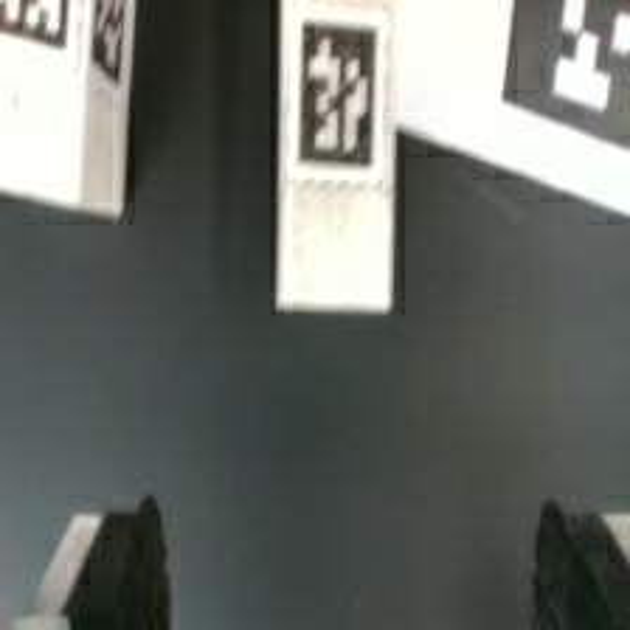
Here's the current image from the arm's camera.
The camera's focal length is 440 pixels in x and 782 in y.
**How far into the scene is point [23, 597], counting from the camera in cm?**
14.4 cm from the camera.

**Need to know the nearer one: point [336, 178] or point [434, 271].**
Point [336, 178] is closer to the camera.

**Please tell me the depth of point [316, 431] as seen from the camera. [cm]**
That's 14.8 cm.

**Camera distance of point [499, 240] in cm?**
Depth: 15.0 cm.

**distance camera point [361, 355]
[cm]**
Around 14.9 cm.

